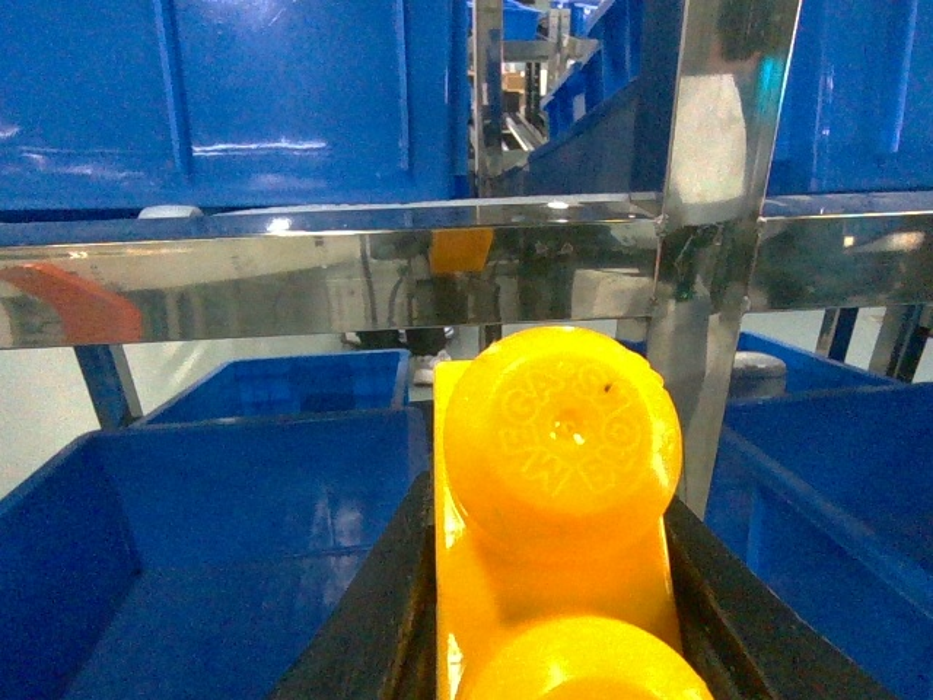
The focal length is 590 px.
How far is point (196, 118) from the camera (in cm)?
27.6
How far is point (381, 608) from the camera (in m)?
0.064
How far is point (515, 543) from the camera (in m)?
0.068
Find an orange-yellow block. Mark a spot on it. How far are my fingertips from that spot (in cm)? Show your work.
Where the fingertips would meet: at (530, 495), depth ≈ 10.0 cm
Orange-yellow block: at (561, 511), depth ≈ 6.4 cm
Ahead = object depth - fingertip depth = 6.4 - 10.0 = -3.6 cm
Right of the fingertips ≈ 0.0 cm
Down from the fingertips ≈ -0.6 cm
Distance = sqrt(ahead^2 + right^2 + down^2) = sqrt((-3.6)^2 + 0.0^2 + (-0.6)^2) = 3.6 cm
